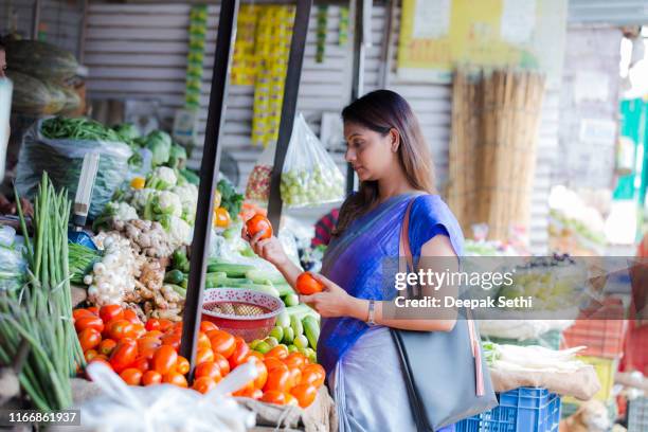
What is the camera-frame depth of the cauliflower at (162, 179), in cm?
485.5
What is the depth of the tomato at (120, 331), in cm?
271.2
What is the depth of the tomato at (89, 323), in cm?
275.6
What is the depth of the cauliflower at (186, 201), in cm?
471.5
